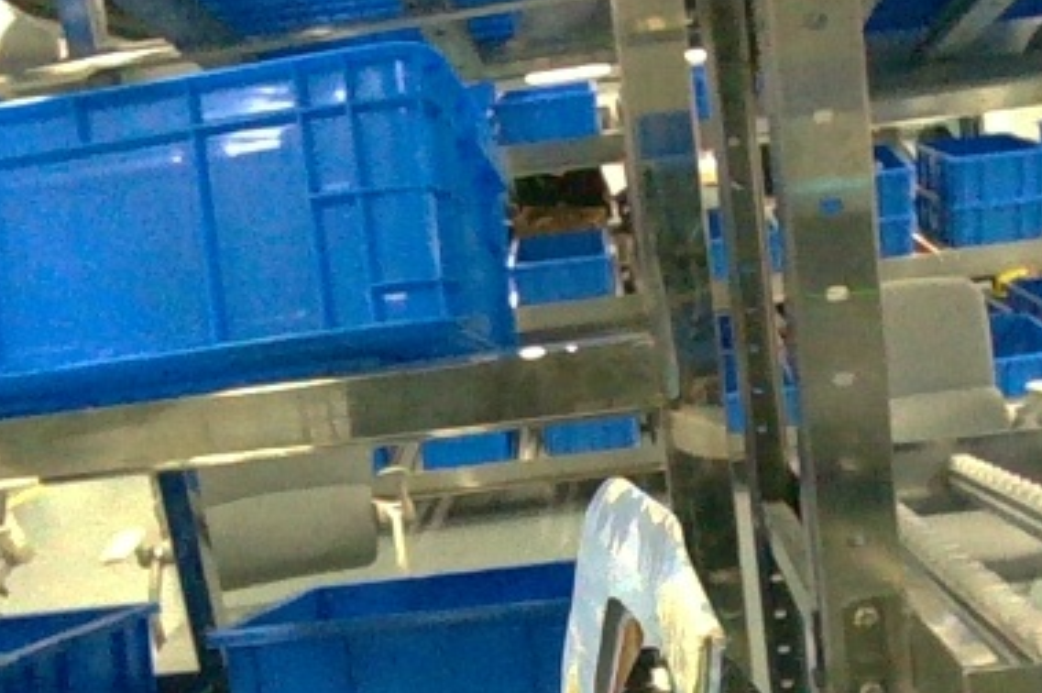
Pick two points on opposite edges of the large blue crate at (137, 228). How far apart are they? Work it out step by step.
Physical size ~ 17.4 cm
Endpoints: (116, 90), (163, 394)
Size in pixels = sqrt((163 - 116)**2 + (394 - 90)**2) = 308 px
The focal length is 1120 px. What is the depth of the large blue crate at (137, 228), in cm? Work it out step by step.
Distance = focal length * physical size / size in pixels = 1120 * 17.4 / 308 = 63.3 cm
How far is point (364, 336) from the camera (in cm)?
62.2
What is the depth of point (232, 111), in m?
0.617
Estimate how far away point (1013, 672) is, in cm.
53.6
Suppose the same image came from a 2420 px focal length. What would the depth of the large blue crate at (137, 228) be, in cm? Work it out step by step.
Distance = focal length * physical size / size in pixels = 2420 * 17.4 / 308 = 136.7 cm
